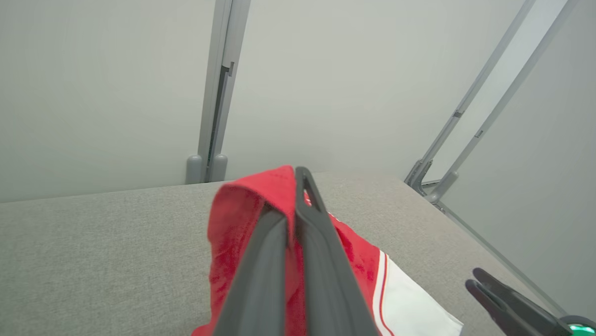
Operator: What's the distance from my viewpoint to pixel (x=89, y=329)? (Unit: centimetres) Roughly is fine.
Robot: 20 centimetres.
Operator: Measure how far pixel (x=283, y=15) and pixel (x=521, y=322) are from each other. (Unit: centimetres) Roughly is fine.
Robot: 63 centimetres.
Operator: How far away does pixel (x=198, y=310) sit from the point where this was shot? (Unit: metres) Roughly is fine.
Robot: 0.24 metres.
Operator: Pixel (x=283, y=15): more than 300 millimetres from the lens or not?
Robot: Yes.
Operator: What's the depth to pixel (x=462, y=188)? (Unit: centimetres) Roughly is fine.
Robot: 120 centimetres.
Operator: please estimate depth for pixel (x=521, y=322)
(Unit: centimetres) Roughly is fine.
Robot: 19 centimetres.
